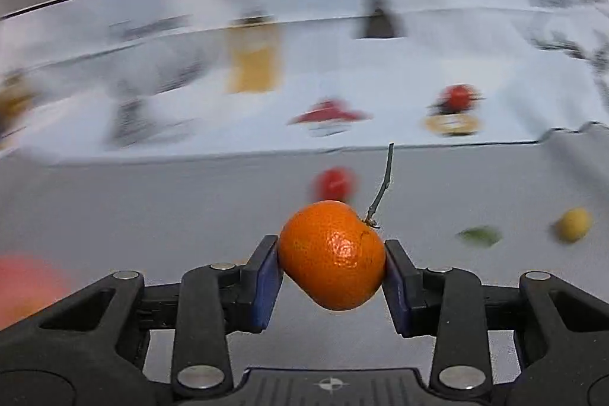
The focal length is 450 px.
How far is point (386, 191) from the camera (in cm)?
39.8
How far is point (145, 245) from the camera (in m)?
0.358
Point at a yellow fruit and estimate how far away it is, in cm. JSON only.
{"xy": [575, 222], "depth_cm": 32.0}
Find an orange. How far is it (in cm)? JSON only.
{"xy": [328, 251], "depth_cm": 12.3}
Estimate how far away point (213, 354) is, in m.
0.064
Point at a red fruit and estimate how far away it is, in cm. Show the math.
Pixel: (338, 181)
Edges: (315, 184), (355, 184)
Size in the image = 355 - 315 = 40 px
True size ≈ 3.6 cm
Depth = focal length · true size / size in the image = 450 · 3.6 / 40 = 40.5 cm
